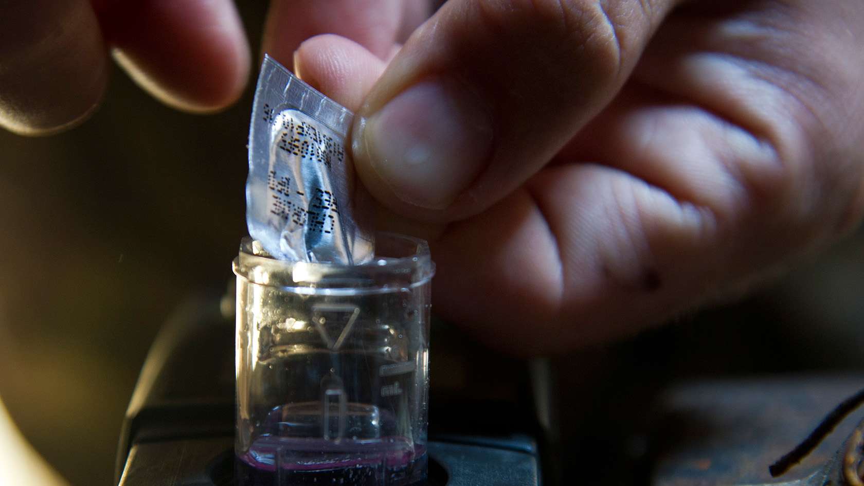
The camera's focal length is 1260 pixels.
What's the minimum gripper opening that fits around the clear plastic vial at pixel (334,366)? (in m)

0.023

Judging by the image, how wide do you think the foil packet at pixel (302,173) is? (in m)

0.013

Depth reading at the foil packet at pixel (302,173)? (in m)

0.151

